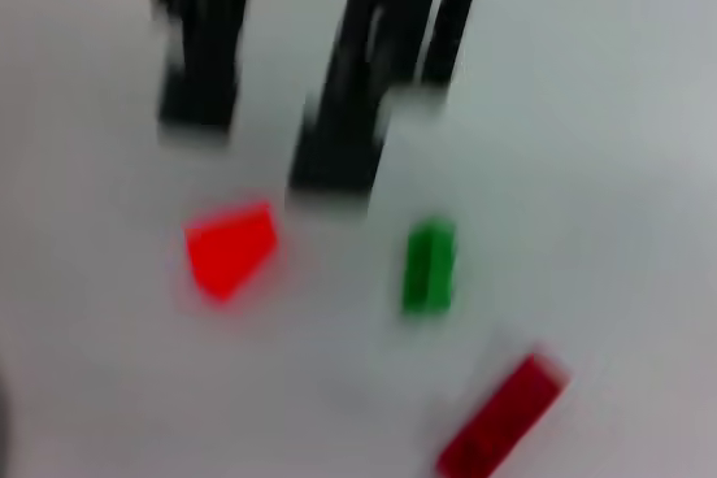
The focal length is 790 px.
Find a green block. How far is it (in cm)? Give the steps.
Position in the image: (429, 269)
Edge pixels: (426, 313), (432, 219)
Span in the image = √((432 - 426)² + (313 - 219)²) = 94 px
Actual span ≈ 3.2 cm
Depth = focal length · actual span / span in the image = 790 · 3.2 / 94 = 26.9 cm
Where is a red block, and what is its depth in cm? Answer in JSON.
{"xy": [530, 390], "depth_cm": 25.4}
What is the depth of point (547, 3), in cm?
32.0
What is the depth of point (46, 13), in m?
0.329
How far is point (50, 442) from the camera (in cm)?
26.2
